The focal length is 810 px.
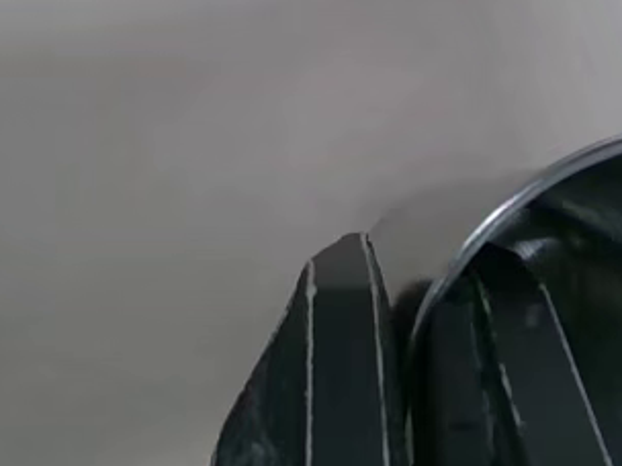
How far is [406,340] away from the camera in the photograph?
2.93 inches

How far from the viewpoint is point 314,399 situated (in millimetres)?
64

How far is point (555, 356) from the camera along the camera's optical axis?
0.068m

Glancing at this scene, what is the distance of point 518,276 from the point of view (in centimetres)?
7.5

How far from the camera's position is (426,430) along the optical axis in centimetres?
6.8

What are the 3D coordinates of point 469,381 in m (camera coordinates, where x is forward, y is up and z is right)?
(0.068, -0.012, 0.013)

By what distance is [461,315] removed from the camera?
74mm

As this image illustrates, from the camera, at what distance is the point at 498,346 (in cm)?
6.8

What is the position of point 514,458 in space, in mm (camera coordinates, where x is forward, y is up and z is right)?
(61, -17, 15)

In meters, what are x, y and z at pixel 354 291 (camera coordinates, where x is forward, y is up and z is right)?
(0.073, -0.005, 0.004)

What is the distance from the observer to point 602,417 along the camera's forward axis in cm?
6.4

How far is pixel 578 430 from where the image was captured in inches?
2.45
